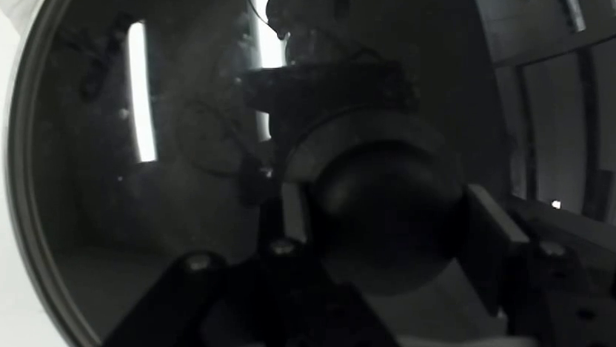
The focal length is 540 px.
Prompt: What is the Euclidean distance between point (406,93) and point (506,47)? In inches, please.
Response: Approximately 1.7 inches

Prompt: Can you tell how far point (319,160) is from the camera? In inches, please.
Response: Approximately 6.5 inches

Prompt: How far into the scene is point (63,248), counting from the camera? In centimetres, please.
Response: Approximately 20.6 centimetres

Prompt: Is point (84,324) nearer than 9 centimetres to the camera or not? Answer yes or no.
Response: No

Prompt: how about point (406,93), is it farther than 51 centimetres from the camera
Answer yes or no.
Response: No

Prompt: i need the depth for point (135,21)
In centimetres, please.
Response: Approximately 19.7 centimetres

